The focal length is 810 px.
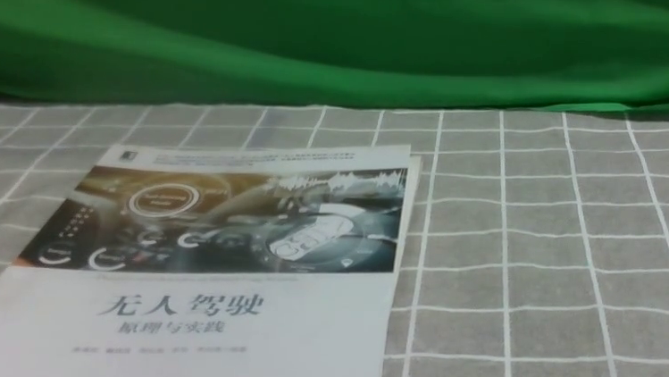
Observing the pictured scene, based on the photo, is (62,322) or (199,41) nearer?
(62,322)

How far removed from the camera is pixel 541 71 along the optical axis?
2.143 feet

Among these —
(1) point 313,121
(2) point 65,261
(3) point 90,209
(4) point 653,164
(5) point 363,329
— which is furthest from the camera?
(1) point 313,121

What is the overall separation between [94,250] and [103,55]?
300 millimetres

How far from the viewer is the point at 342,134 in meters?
0.642

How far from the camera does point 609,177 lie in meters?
0.543

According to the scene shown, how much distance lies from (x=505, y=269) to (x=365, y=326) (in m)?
0.121

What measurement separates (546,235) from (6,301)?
0.969ft

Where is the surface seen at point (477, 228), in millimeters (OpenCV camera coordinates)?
(89, 24, 498)

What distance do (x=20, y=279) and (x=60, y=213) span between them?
70 millimetres

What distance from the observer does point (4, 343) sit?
38.1cm

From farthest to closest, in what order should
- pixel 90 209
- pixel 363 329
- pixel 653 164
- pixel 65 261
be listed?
pixel 653 164 > pixel 90 209 > pixel 65 261 > pixel 363 329

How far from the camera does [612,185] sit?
532 millimetres

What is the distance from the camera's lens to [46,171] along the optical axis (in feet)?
2.050

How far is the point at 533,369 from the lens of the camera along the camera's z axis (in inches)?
14.87

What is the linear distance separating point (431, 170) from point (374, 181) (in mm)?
87

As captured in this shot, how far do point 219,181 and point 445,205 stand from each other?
14.4 cm

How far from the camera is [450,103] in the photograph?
667 millimetres

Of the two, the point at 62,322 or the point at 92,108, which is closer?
the point at 62,322

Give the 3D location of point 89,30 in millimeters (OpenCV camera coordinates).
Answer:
(-197, -127, 706)

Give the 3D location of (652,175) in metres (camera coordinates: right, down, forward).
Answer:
(0.218, -0.010, 0.540)

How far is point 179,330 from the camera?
37.9cm

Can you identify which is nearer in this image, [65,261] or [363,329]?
[363,329]
